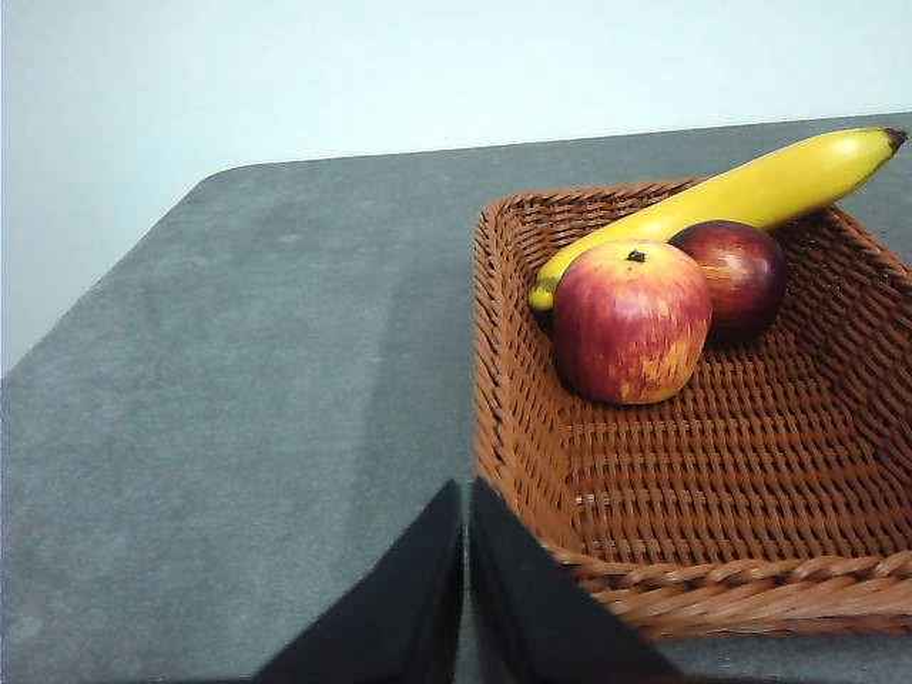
Assuming grippers parked at each side edge of the image and the closer one picks things up, will the right gripper pick up the red-yellow apple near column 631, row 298?
yes
Which way, rightward or leftward in the camera's view, must the red-yellow apple be slid to knock into the banana?
rightward
